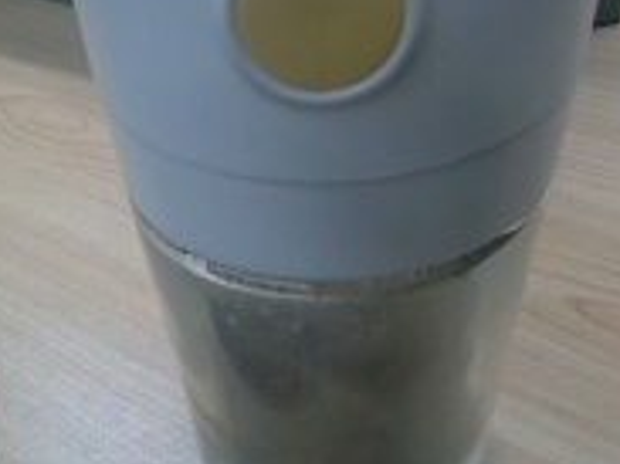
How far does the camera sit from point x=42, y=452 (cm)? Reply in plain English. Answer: Seen from the camera, point x=42, y=452 lies at a depth of 16.1 cm.
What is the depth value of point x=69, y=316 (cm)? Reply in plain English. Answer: The estimated depth of point x=69, y=316 from the camera is 19.3 cm.
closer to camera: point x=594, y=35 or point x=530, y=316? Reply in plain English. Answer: Point x=594, y=35 and point x=530, y=316 differ in depth, and the closer of them is point x=530, y=316.
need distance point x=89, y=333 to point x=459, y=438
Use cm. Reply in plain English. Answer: In the real scene, point x=89, y=333 and point x=459, y=438 are separated by 10.5 cm, point to point.
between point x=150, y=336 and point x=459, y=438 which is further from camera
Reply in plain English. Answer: In this photo, of point x=150, y=336 and point x=459, y=438, the more distant one is point x=150, y=336.
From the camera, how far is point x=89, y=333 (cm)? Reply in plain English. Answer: The estimated depth of point x=89, y=333 from the camera is 18.8 cm.
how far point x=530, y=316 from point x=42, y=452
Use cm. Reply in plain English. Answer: Straight-line distance, point x=530, y=316 to point x=42, y=452: 12.2 cm.
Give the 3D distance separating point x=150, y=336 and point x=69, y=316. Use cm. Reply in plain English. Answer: The real-world distance between point x=150, y=336 and point x=69, y=316 is approximately 2.5 cm.
